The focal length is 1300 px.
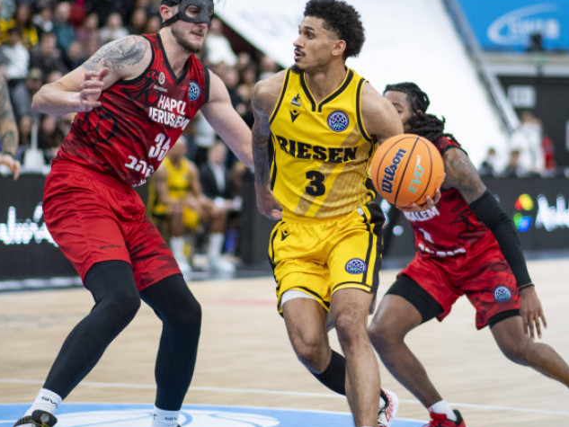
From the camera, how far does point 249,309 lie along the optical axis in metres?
13.3

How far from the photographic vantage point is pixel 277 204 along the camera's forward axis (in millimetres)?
6044

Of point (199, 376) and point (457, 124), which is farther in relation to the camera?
point (457, 124)

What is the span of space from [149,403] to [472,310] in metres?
6.76

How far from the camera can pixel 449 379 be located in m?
8.93

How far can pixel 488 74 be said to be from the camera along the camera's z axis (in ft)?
83.1

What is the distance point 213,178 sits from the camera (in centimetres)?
1784

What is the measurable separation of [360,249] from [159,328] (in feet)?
20.7

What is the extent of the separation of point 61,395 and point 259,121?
1.50 metres

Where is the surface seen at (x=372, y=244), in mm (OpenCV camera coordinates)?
(388, 139, 5736)

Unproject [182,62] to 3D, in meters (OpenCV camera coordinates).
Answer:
(-0.47, -0.69, 5.98)

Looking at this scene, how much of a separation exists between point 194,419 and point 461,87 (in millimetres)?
18539

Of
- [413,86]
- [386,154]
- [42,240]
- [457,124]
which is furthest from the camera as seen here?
[457,124]

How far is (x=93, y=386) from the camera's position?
845 cm

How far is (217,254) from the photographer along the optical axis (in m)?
17.4

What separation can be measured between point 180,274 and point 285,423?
152 centimetres

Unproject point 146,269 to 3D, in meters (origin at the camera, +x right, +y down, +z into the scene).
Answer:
(-0.62, 0.25, 5.87)

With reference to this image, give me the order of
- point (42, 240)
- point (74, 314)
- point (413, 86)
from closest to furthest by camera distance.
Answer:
point (413, 86)
point (74, 314)
point (42, 240)

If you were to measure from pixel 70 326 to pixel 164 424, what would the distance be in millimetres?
5888

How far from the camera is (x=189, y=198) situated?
1694 centimetres

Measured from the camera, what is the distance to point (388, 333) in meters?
6.59

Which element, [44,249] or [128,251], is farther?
[44,249]

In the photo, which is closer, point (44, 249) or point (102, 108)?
point (102, 108)
